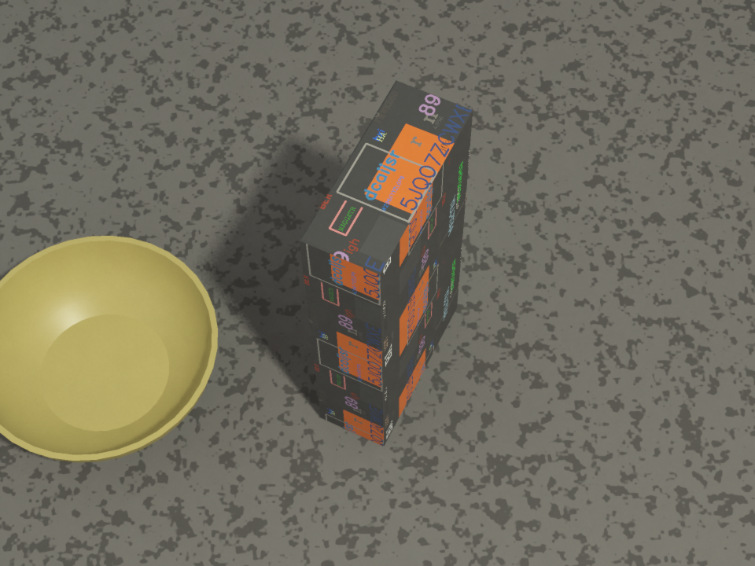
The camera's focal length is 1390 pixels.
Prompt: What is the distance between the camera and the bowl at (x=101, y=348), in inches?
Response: 28.7 inches

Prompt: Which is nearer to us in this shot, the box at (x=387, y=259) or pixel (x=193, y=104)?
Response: The box at (x=387, y=259)

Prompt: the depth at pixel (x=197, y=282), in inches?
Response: 27.9 inches

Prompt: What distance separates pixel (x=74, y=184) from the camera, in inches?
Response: 30.8 inches

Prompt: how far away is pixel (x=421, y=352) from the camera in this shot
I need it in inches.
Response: 27.4 inches

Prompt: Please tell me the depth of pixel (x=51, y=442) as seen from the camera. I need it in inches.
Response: 27.2 inches

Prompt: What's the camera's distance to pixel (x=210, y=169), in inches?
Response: 31.0 inches

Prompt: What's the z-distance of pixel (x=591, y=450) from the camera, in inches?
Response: 27.6 inches

